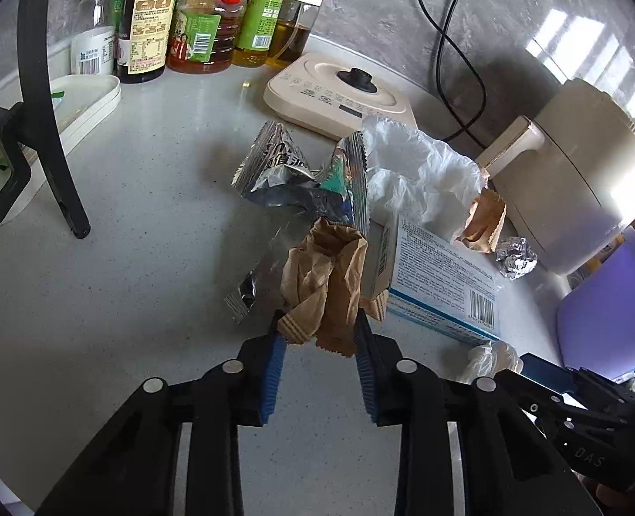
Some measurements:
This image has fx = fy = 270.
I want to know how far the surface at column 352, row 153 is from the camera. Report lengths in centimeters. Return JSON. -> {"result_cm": 14.4}
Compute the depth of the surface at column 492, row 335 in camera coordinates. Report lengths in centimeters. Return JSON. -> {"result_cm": 15.4}
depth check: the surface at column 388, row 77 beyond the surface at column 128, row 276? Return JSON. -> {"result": true}
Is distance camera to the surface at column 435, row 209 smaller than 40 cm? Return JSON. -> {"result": true}
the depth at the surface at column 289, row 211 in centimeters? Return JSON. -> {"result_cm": 17.4}
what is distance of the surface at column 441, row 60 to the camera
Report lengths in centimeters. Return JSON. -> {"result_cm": 30.8}
